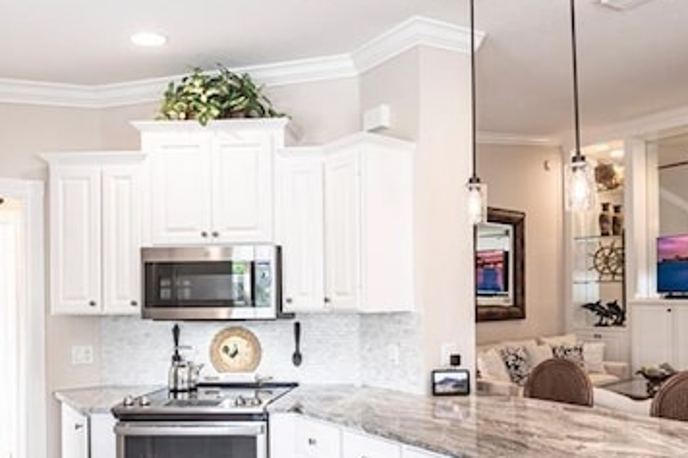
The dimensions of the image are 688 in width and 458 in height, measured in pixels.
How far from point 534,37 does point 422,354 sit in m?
1.95

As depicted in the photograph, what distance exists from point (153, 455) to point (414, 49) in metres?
2.50

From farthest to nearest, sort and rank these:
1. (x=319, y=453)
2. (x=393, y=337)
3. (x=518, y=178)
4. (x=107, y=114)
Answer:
1. (x=518, y=178)
2. (x=107, y=114)
3. (x=393, y=337)
4. (x=319, y=453)

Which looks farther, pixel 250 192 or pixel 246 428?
pixel 250 192

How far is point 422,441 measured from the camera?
7.15ft

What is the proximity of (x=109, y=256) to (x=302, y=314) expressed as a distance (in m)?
1.16

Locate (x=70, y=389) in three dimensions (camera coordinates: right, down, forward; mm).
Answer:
(-1660, 1002, 3866)

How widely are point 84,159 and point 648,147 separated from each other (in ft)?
17.1

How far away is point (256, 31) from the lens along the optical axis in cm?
340

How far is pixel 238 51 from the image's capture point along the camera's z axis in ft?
12.0

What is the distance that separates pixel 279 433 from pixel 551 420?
1.34 m

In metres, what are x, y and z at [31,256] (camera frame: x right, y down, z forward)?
(-1.86, 0.19, 3.92)

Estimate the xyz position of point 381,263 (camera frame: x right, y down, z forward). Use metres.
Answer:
(0.21, 0.19, 3.13)

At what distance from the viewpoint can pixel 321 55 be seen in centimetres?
372

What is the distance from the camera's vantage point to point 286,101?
3.90 meters

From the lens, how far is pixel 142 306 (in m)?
3.59

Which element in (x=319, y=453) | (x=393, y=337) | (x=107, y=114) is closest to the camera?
(x=319, y=453)

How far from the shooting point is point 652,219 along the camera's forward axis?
20.0ft

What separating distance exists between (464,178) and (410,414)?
54.5 inches

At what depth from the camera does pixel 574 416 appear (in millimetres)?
2462

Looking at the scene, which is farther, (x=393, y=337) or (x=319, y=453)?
(x=393, y=337)

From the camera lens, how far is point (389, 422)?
98.4 inches

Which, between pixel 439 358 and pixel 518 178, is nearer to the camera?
pixel 439 358
